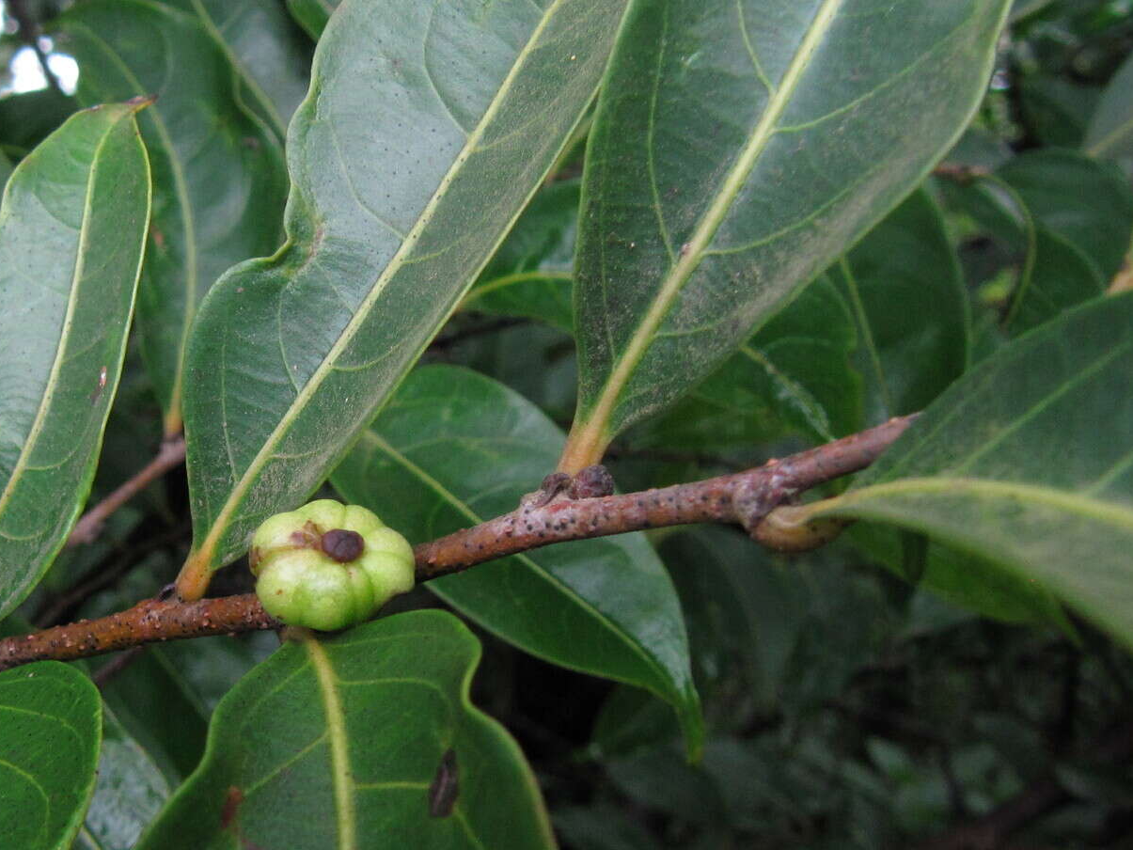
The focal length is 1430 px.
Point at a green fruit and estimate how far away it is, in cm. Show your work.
Pixel: (329, 564)
Edges: (250, 566), (414, 562)
Span in the image = sqrt((414 - 250)^2 + (566 - 562)^2) = 164 px
Physical span ≈ 1.2 cm
Distance = focal length * physical span / span in the image = 1430 * 1.2 / 164 = 10.5 cm
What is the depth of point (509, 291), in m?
0.156
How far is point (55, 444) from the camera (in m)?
0.114
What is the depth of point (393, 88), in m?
0.112
